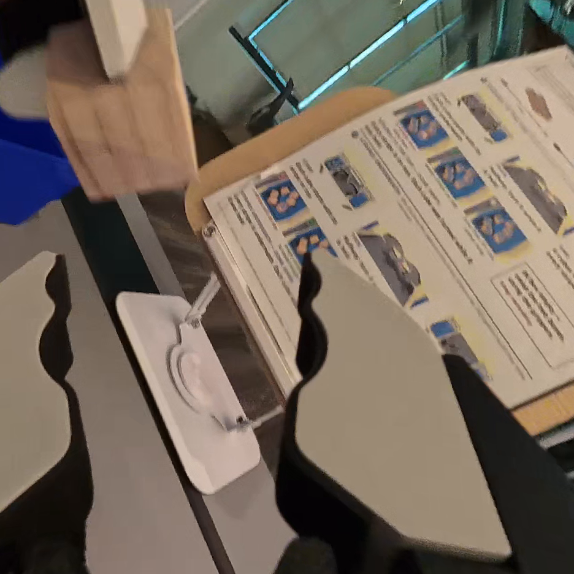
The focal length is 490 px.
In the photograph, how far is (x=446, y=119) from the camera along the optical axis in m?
0.504

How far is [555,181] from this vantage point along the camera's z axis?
50.3cm

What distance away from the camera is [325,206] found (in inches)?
18.64

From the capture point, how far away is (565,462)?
420.5 cm

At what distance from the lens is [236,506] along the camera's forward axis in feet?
1.667

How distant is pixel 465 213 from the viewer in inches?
18.68
